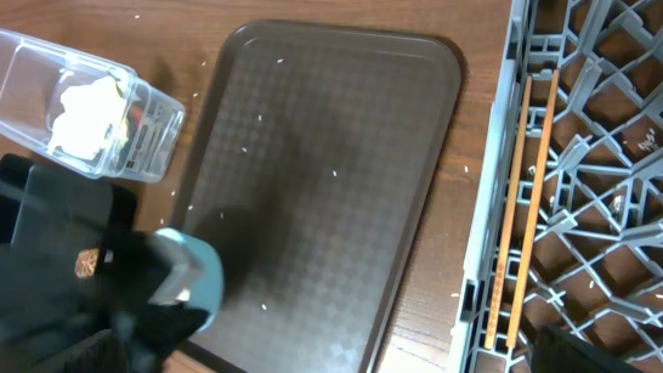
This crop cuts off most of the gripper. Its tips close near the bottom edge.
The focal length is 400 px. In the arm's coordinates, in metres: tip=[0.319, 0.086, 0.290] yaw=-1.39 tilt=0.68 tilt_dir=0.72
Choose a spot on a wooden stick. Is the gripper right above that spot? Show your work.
Wooden stick: at (528, 236)
Where the gripper would land: (456, 296)
Error right in the image ≈ 0.062 m
Error up in the image ≈ 0.053 m
Image right, in the arm's axes = (cos(yaw), sin(yaw)) = (cos(-1.39), sin(-1.39)) = (0.180, -0.984)
Image up, in the arm's axes = (-sin(yaw), cos(yaw)) = (0.984, 0.180)
Move = error right × image right + error up × image up = 0.062 × (0.180, -0.984) + 0.053 × (0.984, 0.180) = (0.063, -0.051) m
Target = tip + move = (0.319, 0.086) + (0.063, -0.051) = (0.382, 0.035) m
Length of the move = √(0.063² + (-0.051)²) = 0.081 m
Lined up (within 0.02 m)? 0.081 ≥ 0.02, so no
